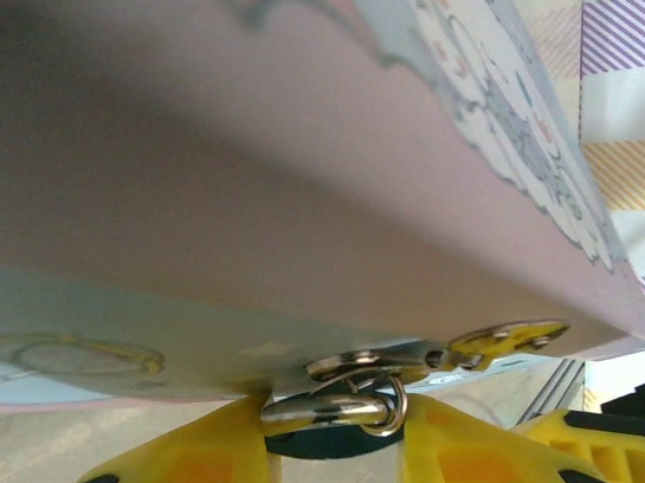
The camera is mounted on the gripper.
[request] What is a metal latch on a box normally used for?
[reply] It is normally used to keep the lid closed.
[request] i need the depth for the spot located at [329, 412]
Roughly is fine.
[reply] 3 in or so.
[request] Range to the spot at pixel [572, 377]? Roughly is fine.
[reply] The camera is 24 in from the spot at pixel [572, 377].
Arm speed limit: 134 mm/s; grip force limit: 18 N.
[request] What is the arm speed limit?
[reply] The arm speed limit is 134 mm/s.
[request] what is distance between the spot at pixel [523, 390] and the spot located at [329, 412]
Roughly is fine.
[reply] The distance is about 17 in.
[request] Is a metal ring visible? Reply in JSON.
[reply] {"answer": "yes"}
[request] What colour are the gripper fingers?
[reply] The gripper fingers are yellow.
